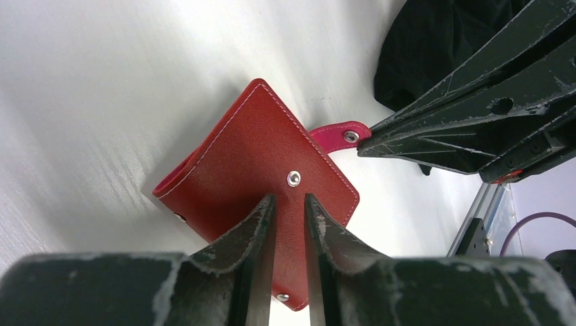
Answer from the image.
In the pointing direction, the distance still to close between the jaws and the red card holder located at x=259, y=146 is 2 cm.
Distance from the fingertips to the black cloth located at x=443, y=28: 24 cm.
